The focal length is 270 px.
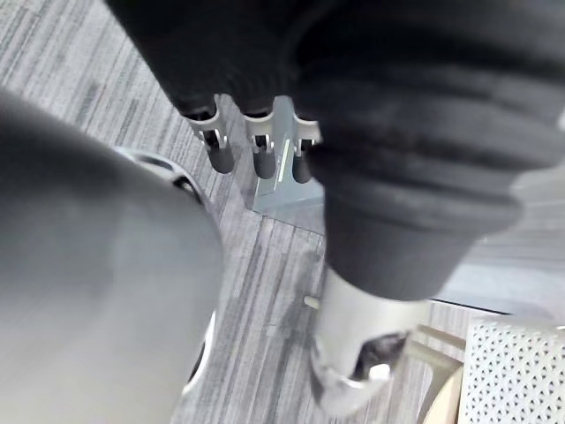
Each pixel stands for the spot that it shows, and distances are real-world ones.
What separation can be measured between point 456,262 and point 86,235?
162mm

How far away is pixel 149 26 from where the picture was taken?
55 mm

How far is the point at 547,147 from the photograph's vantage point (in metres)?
0.046

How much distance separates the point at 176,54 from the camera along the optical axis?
6.2 centimetres

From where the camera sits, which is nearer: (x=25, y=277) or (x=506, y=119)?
(x=506, y=119)

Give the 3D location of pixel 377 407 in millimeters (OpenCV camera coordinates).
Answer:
(292, 615, 881)

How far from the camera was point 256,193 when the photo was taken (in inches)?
25.50

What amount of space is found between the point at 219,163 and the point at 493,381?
47.0cm

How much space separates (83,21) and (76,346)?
642 mm

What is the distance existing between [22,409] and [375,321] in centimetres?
12.9

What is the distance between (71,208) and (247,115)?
99 millimetres

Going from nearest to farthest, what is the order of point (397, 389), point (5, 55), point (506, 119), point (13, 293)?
point (506, 119) → point (13, 293) → point (5, 55) → point (397, 389)

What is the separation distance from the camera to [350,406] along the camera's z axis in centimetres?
10.1

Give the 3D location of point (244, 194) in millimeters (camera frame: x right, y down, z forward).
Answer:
(-110, -66, 665)

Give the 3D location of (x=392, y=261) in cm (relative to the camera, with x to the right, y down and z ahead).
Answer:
(2.3, 0.9, 6.0)

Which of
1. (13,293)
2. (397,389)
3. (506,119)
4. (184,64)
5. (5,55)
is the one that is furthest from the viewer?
(397,389)

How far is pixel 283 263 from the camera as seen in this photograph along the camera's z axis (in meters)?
0.720

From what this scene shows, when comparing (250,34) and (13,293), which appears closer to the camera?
(250,34)

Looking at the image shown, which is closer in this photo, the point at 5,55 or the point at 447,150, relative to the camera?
the point at 447,150

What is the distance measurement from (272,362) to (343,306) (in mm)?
717

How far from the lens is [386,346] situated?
75 millimetres

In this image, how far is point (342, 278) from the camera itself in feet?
0.229

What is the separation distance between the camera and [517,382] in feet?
1.165
